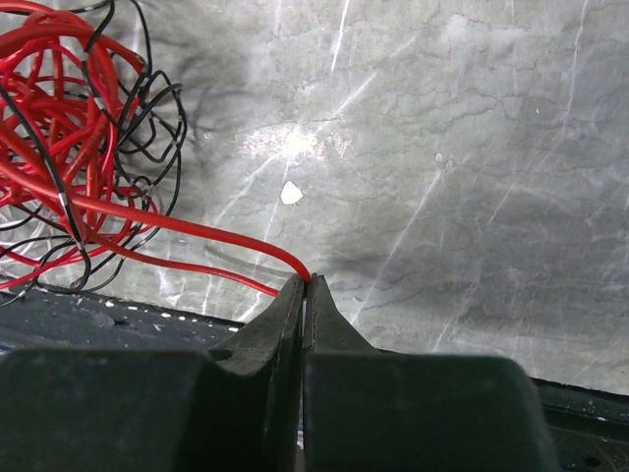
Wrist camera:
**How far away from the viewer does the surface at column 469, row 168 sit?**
0.132 metres

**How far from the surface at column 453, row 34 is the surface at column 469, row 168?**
0.043 metres

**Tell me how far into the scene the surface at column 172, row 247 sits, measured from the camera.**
0.189 metres

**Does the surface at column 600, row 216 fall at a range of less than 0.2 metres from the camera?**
yes

